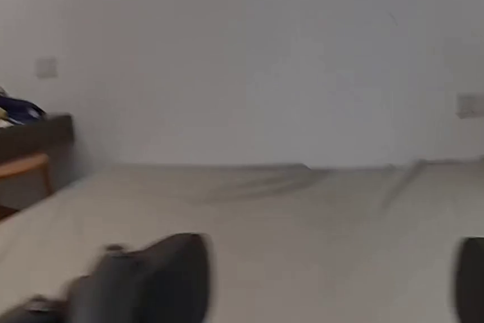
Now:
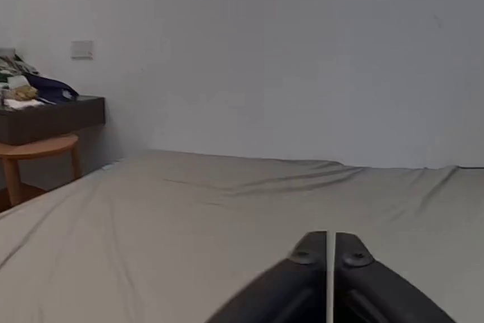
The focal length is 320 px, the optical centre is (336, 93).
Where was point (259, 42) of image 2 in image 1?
[217, 49]
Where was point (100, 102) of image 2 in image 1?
[67, 119]
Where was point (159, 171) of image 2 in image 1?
[126, 184]
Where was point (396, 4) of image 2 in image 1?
[351, 3]
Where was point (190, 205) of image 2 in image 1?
[153, 216]
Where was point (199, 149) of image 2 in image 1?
[166, 160]
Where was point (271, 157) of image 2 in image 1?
[236, 163]
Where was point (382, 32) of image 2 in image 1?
[338, 32]
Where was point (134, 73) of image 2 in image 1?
[97, 88]
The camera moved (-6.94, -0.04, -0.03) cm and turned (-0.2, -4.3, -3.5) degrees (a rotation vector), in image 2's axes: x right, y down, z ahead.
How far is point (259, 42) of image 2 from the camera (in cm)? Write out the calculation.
In image 1: (217, 49)
Lens distortion: too large to triangulate
Estimated depth ~ 134.1 cm
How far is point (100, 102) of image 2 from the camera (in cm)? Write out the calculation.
In image 1: (67, 119)
Lens distortion: too large to triangulate
Estimated depth ~ 133.3 cm
